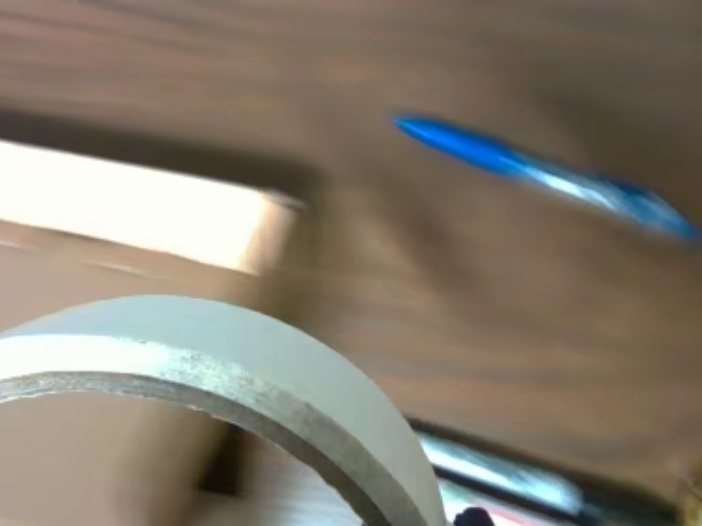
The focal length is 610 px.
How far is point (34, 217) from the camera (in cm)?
27.6
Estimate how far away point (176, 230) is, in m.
0.270
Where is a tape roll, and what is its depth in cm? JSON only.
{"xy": [182, 372], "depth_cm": 6.9}
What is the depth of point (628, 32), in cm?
28.0
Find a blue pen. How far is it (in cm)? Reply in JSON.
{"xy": [630, 202], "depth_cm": 27.4}
